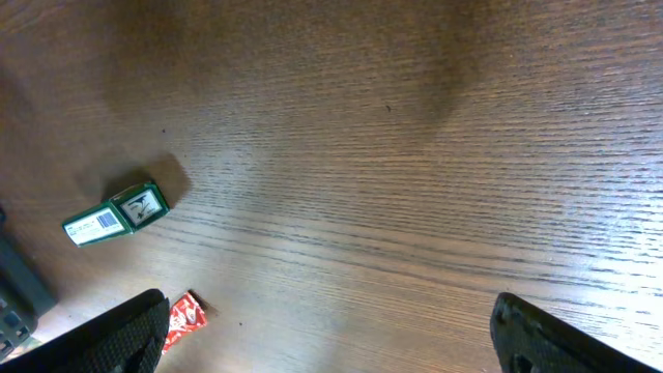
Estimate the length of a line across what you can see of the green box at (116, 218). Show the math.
Actual span ≈ 2.5 cm
Edge pixels: (107, 200), (124, 234)
Span in pixels = √((124 − 107)² + (234 − 200)²) = 38 px
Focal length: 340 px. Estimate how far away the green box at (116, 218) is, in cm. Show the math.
Distance = focal length × actual span ÷ span in pixels = 340 × 2.5 ÷ 38 = 22.4 cm
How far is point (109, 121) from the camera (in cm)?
22.4
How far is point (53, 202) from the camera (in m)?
0.337
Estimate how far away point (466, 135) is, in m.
0.126
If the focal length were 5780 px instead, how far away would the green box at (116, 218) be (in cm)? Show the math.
Distance = focal length × actual span ÷ span in pixels = 5780 × 2.5 ÷ 38 = 380.3 cm
